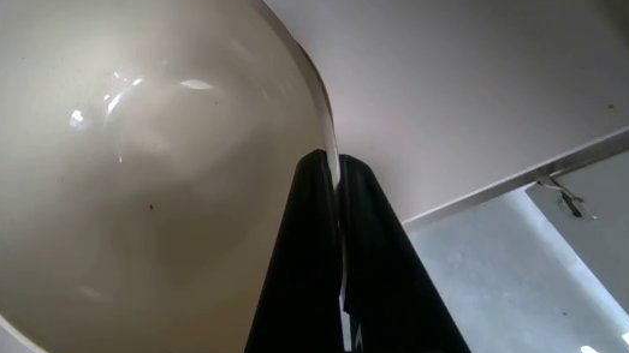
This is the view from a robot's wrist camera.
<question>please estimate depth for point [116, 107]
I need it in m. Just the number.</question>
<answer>0.18</answer>
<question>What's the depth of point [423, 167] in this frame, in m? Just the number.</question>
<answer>0.17</answer>
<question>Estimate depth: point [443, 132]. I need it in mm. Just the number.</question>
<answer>172</answer>
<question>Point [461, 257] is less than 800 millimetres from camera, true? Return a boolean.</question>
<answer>true</answer>
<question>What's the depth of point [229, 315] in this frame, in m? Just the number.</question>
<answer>0.15</answer>
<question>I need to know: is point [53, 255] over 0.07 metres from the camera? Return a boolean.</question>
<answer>true</answer>
